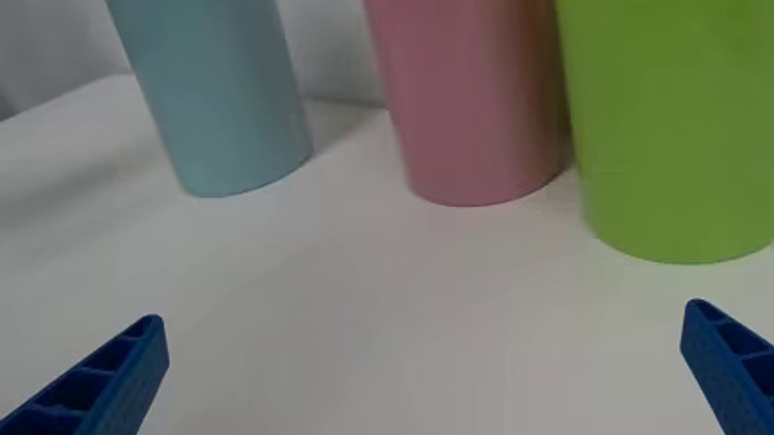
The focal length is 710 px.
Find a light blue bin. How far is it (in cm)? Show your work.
Location: (213, 73)
Opposite edges: (143, 92), (288, 52)
Apparent span = sqrt((288 - 143)^2 + (92 - 52)^2) = 150 px
Real span: about 14.0 cm
Depth = focal length * real span / apparent span = 710 * 14.0 / 150 = 66.3 cm
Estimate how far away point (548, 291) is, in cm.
47.9
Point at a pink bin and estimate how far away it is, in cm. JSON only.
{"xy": [461, 63], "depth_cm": 51.9}
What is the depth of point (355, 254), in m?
0.563
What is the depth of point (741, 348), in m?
0.135
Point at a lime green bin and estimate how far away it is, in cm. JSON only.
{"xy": [685, 81], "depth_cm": 40.6}
